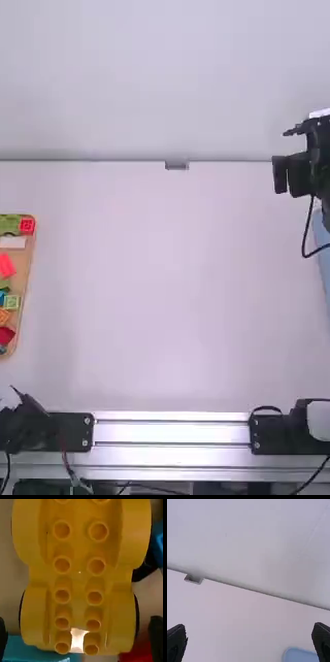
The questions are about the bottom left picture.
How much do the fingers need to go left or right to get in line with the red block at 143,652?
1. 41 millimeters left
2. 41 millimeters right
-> 2
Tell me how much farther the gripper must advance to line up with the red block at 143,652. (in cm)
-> 0.6 centimeters
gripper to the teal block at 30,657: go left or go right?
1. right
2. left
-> 2
